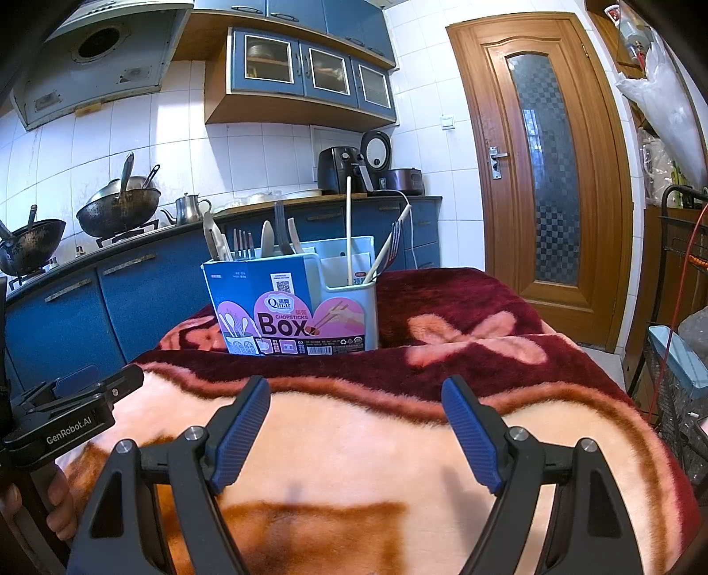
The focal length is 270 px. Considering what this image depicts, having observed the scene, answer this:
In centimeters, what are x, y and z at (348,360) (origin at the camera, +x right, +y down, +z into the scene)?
(-0.6, 5.2, 26.1)

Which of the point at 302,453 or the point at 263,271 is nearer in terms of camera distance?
the point at 302,453

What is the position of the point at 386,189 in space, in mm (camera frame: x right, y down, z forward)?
(171, -644, 1383)

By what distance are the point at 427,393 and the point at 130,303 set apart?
0.694m

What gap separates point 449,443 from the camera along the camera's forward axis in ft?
0.481

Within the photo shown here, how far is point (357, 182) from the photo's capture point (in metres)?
1.219

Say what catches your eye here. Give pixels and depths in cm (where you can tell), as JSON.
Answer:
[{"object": "wire rack", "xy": [682, 380]}, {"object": "air fryer", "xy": [340, 170], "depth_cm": 117.5}, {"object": "wooden door", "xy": [544, 176], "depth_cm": 98.7}, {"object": "blanket", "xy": [478, 335]}, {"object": "pale blue utensil holder", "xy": [354, 304], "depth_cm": 26.1}]

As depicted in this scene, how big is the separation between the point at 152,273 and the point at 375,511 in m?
0.702

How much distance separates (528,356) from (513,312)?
114 millimetres

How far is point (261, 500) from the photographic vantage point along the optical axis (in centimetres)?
11.9

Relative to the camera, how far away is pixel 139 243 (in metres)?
0.497

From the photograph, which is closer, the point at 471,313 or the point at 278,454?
the point at 278,454

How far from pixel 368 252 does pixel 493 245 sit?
1.290 metres

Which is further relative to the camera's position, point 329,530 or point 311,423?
point 311,423

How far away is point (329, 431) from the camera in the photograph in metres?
0.173

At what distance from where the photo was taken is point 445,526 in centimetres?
9.3

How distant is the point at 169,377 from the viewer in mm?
251

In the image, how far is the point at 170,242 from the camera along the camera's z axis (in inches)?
22.17
